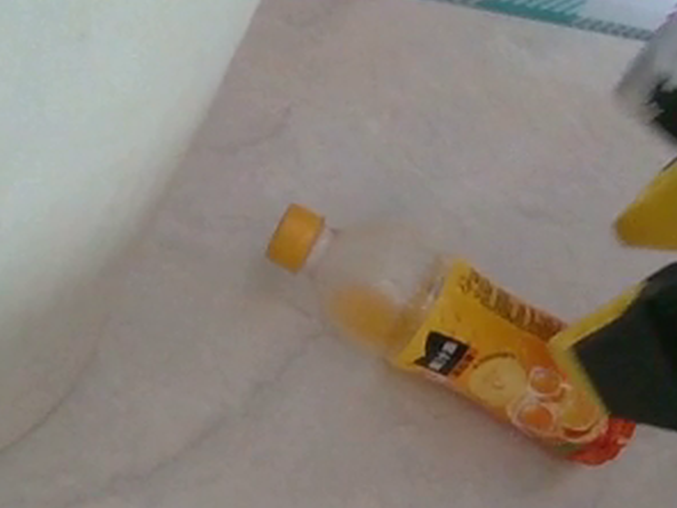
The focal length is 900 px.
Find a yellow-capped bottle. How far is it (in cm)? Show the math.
Position in the image: (396, 296)
Edge pixels: (280, 227), (632, 431)
Span in the image = √((632 - 280)² + (431 - 227)²) = 407 px
Real span ≈ 20.0 cm
Depth = focal length × real span / span in the image = 900 × 20.0 / 407 = 44.2 cm
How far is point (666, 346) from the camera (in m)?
0.334
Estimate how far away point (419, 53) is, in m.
0.596
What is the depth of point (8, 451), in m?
0.366
